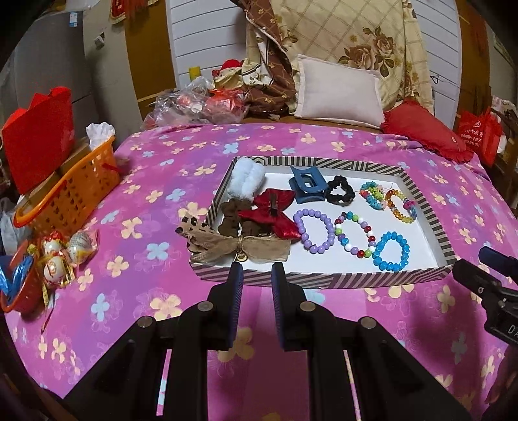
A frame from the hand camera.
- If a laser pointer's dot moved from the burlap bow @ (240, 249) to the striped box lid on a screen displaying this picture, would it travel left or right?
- right
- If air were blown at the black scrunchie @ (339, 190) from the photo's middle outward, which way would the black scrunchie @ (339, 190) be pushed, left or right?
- right
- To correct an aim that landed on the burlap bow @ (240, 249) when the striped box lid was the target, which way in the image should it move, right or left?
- right
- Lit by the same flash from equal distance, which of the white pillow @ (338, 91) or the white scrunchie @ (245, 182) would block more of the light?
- the white pillow
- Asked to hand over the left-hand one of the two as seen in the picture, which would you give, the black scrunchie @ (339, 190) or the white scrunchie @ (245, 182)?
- the white scrunchie
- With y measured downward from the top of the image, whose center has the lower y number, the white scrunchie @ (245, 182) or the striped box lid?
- the white scrunchie
